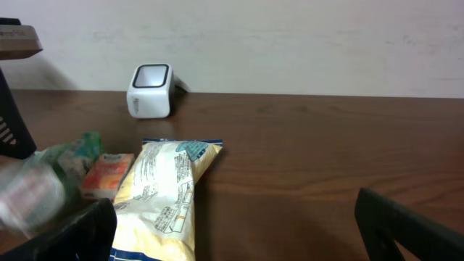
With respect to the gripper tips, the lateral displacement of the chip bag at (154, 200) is 8.5 centimetres to the left.
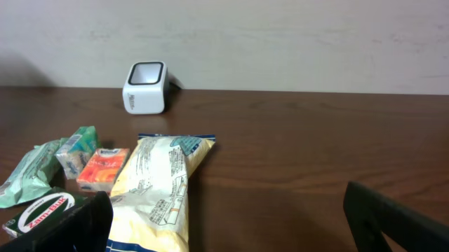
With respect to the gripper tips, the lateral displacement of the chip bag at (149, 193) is 8.5 centimetres to the left.
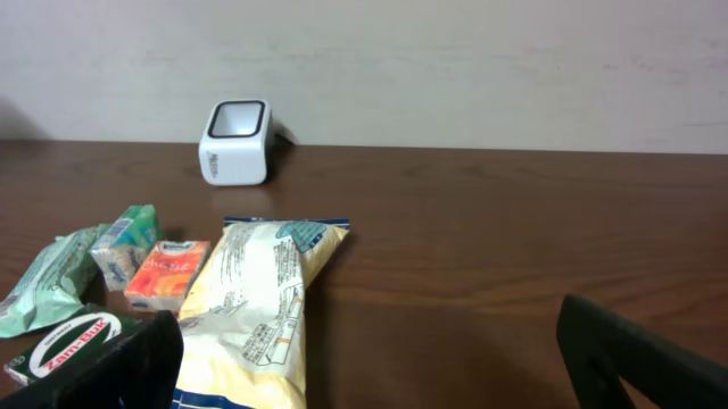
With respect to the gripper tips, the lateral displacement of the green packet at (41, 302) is 25.5 centimetres to the left.
